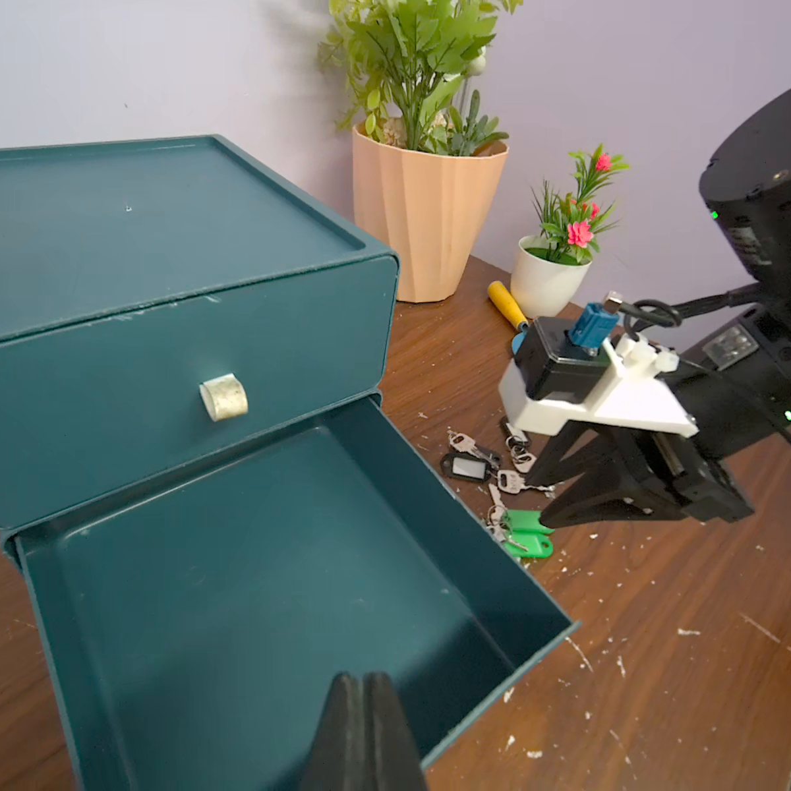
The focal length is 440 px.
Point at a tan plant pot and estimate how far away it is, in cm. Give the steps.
Pixel: (422, 196)
Endpoints: (355, 212), (482, 224)
Apparent size = sqrt((482 - 355)^2 + (224 - 212)^2) = 128 px
True size: about 17.1 cm
Depth = focal length * true size / apparent size = 440 * 17.1 / 128 = 58.8 cm
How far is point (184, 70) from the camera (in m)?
0.483
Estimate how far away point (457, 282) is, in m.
0.644
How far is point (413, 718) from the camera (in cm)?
21.0
